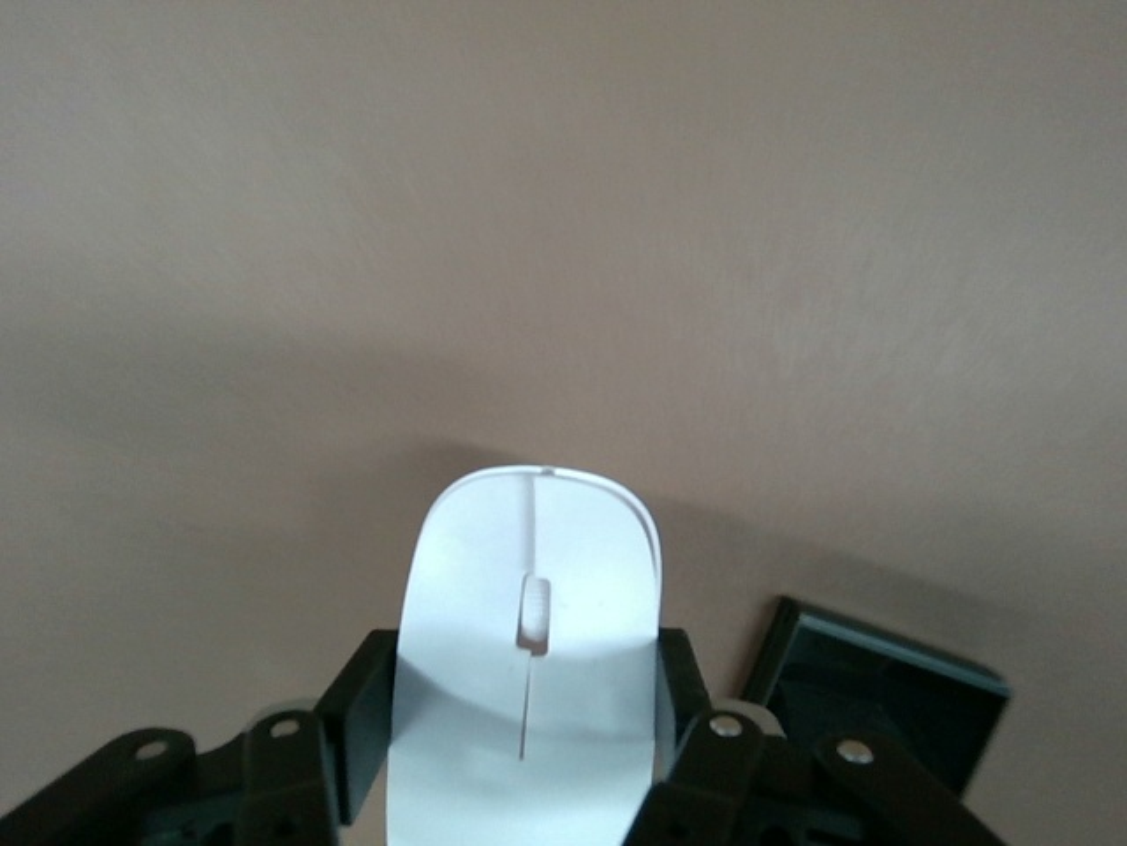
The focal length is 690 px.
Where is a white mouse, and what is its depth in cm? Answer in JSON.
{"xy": [529, 547], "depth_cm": 14.7}
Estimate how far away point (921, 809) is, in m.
0.094
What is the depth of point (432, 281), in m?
0.198
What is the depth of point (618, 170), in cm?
19.5
